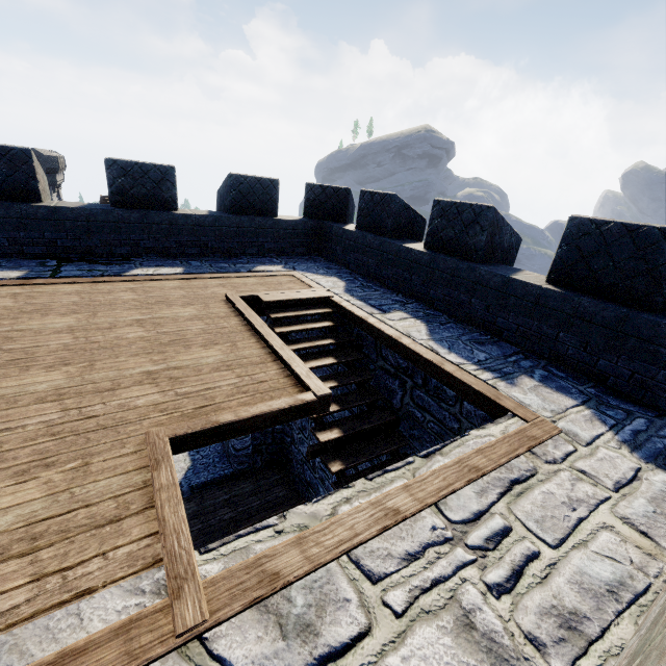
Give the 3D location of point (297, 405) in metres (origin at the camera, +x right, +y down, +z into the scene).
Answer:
(-0.35, 0.70, 3.21)

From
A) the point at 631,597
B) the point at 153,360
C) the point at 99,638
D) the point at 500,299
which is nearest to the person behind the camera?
the point at 99,638

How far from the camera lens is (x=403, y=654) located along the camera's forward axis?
1.59 m

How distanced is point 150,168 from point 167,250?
1772 millimetres

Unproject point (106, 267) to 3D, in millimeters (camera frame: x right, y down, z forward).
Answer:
(-4516, -1298, 6645)

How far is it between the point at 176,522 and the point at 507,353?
187 inches

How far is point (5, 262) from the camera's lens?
623cm

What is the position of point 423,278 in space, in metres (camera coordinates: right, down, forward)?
(1.81, -1.10, 6.71)

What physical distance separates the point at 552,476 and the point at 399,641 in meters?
1.92

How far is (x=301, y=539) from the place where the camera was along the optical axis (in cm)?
201

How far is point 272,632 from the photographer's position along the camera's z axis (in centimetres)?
161

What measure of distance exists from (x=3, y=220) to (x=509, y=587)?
30.2ft

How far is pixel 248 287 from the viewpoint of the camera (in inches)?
257

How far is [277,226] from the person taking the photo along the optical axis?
29.9 ft

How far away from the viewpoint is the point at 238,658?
4.96 ft

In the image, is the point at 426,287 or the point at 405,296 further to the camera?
the point at 405,296

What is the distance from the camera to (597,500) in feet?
8.54

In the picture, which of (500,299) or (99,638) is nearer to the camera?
(99,638)

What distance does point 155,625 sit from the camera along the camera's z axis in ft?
5.11

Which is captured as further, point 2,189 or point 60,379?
point 2,189

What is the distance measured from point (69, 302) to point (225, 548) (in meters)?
4.75

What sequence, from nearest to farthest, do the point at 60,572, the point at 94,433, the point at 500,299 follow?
the point at 60,572 < the point at 94,433 < the point at 500,299

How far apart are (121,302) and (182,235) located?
340cm
